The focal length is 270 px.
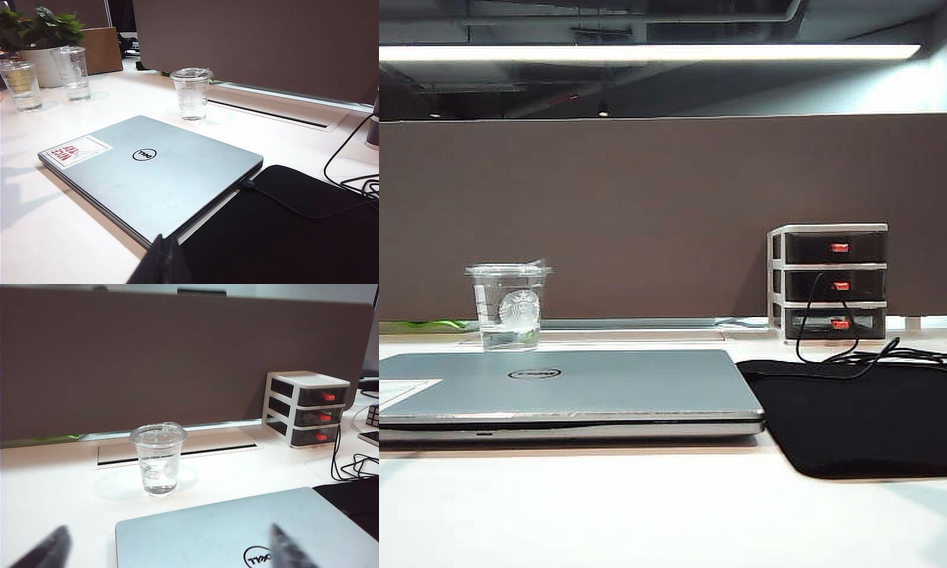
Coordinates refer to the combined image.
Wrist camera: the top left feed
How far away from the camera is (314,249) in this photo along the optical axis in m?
0.28

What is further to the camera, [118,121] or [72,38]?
[72,38]

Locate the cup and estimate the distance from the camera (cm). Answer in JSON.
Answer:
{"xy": [191, 95], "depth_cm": 58.2}

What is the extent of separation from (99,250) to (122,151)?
0.638 feet

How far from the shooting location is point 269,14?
64.8 centimetres

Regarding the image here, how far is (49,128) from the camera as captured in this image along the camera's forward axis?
637 mm

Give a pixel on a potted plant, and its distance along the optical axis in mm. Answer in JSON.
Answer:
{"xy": [41, 35], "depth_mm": 915}

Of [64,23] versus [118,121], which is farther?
[64,23]

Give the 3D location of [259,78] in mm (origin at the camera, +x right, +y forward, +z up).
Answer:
(182, 736, 170)

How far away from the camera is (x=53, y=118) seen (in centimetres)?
69.9

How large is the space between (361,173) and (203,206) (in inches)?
10.12

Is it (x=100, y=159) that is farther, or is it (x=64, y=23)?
(x=64, y=23)

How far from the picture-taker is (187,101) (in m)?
0.59

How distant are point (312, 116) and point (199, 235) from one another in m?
0.44

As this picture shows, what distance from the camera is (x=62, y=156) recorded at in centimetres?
45.8

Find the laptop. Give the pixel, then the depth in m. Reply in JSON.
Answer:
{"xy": [148, 172], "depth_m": 0.406}

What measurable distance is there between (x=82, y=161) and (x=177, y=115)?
0.951ft

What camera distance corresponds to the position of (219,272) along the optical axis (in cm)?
25.9

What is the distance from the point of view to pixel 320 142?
50.2 centimetres

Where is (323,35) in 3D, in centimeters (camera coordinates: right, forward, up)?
(28.3, 58.9, 23.0)
